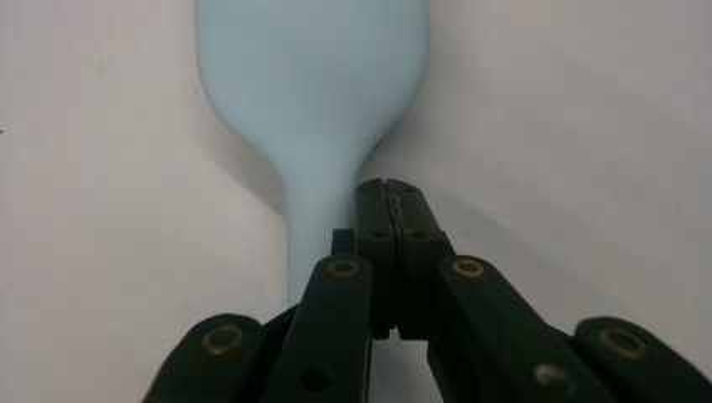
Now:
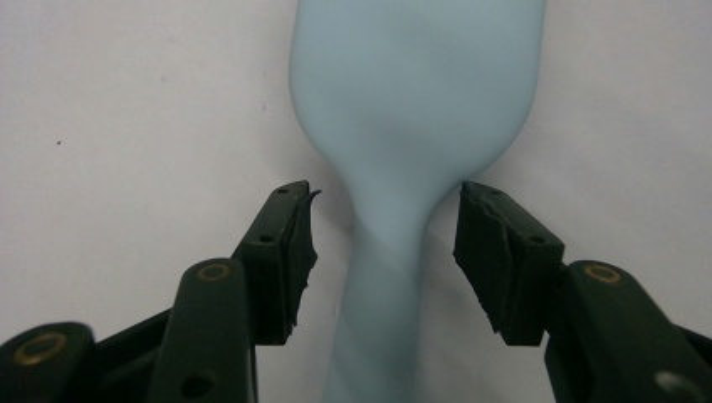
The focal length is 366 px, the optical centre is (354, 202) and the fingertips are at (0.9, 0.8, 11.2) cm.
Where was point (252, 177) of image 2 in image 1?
[190, 159]
